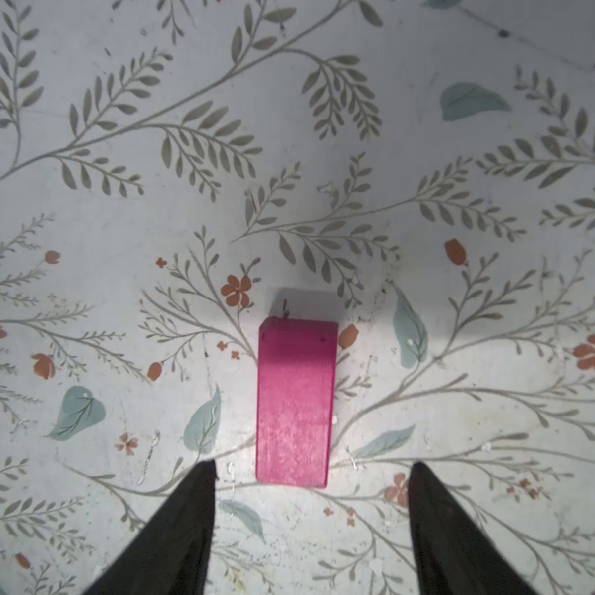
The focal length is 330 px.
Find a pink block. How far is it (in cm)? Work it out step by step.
Position in the image: (297, 343)
Endpoints: (258, 400), (331, 404)
Size in the image = √((331 − 258)² + (404 − 400)²) = 73 px
True size ≈ 2.8 cm
Depth = focal length × true size ÷ size in the image = 330 × 2.8 ÷ 73 = 12.7 cm
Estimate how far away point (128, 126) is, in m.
0.13
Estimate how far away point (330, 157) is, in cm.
12.3
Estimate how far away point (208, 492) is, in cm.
9.0
